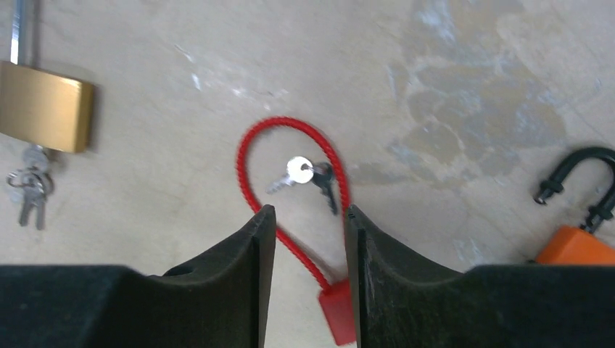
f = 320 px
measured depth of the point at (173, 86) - 7.5 in
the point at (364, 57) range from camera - 6.7 in
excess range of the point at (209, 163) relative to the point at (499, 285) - 6.4 in
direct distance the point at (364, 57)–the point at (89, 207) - 8.1 in
